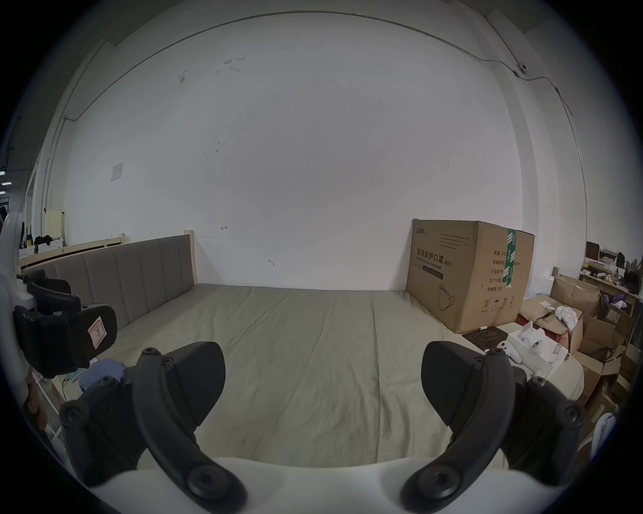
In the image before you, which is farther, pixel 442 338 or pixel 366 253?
pixel 366 253

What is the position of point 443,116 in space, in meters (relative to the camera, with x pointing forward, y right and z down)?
(0.993, 0.946, -1.089)

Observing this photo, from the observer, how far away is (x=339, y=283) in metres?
1.227

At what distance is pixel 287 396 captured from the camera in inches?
15.46

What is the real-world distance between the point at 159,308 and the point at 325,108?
1.541 metres

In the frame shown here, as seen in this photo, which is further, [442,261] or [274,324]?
[442,261]

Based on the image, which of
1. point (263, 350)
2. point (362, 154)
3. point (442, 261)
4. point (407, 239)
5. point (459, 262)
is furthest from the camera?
point (407, 239)

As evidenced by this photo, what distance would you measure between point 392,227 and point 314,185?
56.5cm

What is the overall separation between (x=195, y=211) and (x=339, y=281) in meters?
1.103

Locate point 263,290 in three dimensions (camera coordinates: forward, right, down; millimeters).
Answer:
(1136, -362, 208)

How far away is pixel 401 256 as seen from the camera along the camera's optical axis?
121.0cm

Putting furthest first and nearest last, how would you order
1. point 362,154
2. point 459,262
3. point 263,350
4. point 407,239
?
1. point 407,239
2. point 362,154
3. point 459,262
4. point 263,350

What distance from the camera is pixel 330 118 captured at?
40.28 inches

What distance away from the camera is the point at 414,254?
1150 millimetres

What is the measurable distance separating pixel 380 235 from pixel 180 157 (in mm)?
1559

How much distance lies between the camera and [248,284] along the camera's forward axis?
121.6 cm

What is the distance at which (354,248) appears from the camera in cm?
119.0

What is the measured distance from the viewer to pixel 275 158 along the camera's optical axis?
1.070 metres

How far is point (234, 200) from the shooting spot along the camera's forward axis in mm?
1110

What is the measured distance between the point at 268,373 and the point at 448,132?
1.786m

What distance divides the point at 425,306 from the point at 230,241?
4.145 ft

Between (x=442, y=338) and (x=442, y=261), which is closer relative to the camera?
(x=442, y=338)

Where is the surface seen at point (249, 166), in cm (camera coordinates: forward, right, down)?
(107.2, -46.0, -58.3)
